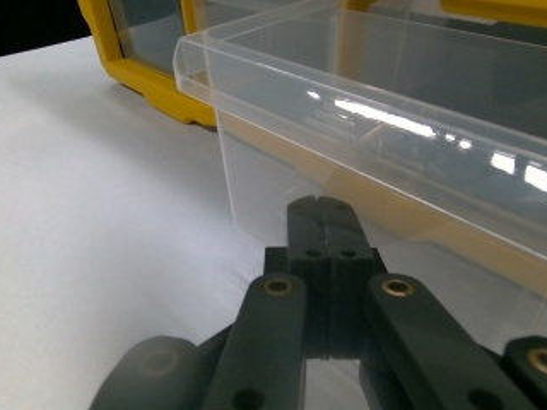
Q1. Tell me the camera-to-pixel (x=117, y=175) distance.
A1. About 0.234 m.

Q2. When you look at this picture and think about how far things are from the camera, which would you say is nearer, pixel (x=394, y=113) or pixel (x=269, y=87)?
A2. Pixel (x=394, y=113).

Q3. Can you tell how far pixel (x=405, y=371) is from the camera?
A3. About 0.054 m.

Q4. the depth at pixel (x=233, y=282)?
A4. About 0.166 m.

